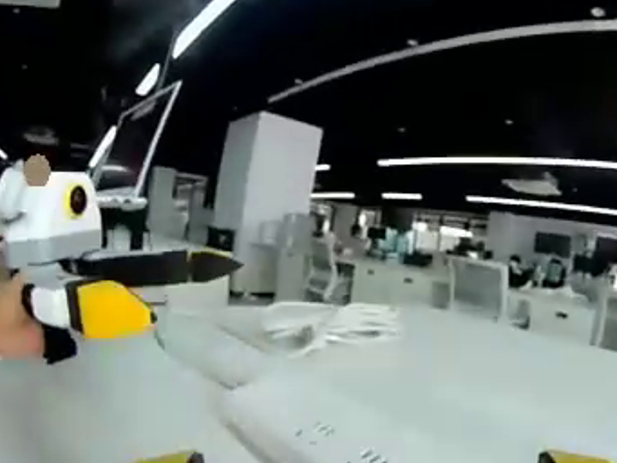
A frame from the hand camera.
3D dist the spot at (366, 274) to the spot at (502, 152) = 94.5 inches
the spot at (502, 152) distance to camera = 160.3 inches
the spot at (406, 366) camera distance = 18.4 inches
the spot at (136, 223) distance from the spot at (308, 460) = 27.0 inches
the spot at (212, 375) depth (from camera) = 14.7 inches
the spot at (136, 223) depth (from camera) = 29.7 inches
